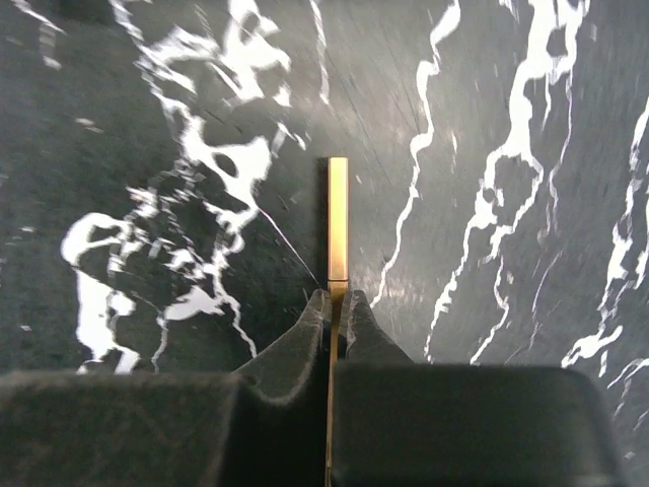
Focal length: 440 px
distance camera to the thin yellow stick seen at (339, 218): 6 in
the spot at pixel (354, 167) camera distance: 6 in
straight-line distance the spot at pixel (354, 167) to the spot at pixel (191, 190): 2 in
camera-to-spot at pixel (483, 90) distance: 6 in
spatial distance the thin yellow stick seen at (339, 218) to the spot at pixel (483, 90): 3 in
